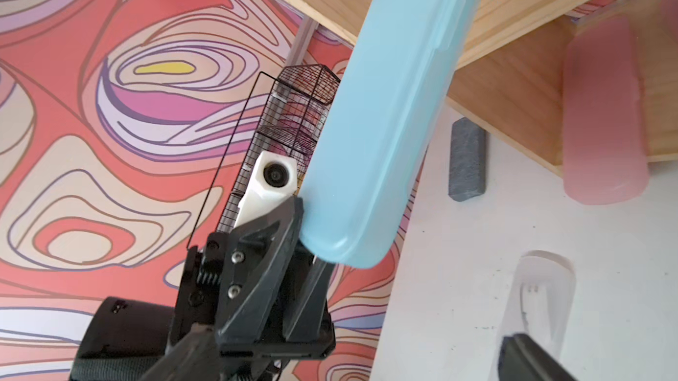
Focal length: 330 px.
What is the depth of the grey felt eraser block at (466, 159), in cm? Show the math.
Real size ≈ 6.9 cm
Endpoints: (450, 159), (486, 160)
Size in pixels = √((486 - 450)² + (160 - 159)²) = 36 px
Depth = focal length × real size / size in pixels = 330 × 6.9 / 36 = 63.2 cm
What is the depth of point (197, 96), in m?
0.647
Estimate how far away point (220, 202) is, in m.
0.639
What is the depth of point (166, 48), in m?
0.633
